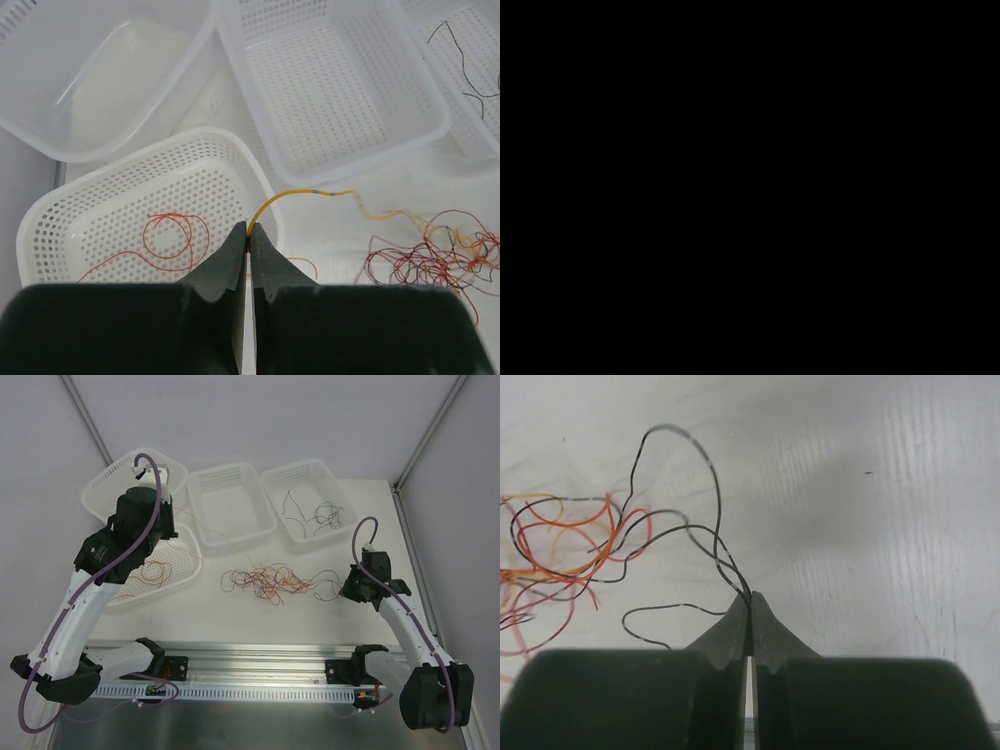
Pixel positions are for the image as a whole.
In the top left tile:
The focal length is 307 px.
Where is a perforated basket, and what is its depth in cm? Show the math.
Position in the image: (234, 148)
Edges: (20, 278), (261, 168)
Size in pixels = √((261 − 20)² + (278 − 168)²) = 265 px
Physical size ≈ 36.2 cm
Distance from the camera = focal length × physical size / size in pixels = 307 × 36.2 / 265 = 41.9 cm
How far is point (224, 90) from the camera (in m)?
0.562
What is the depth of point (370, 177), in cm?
51.2
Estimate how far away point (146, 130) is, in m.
0.419
